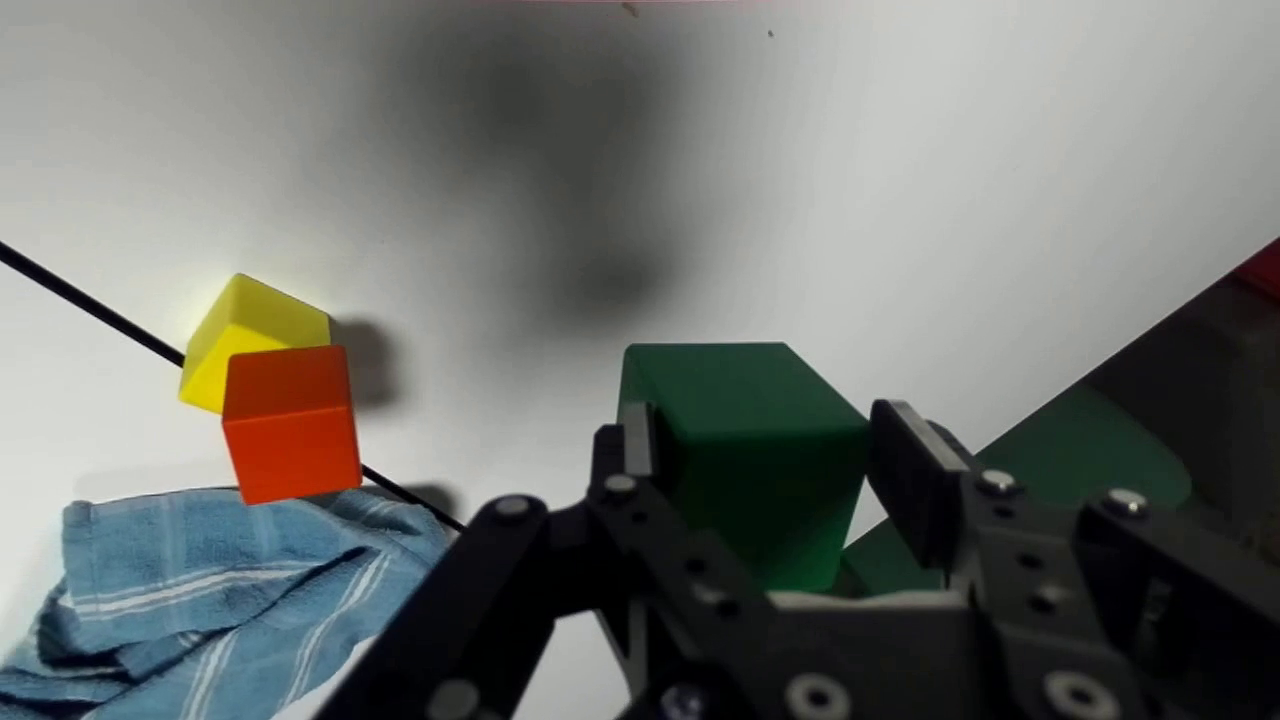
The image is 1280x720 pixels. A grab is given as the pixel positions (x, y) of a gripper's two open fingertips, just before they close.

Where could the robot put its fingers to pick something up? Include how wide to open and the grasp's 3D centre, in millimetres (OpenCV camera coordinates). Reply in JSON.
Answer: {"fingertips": [[201, 438], [388, 392]], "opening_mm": 82, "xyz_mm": [-155, 26, 319]}

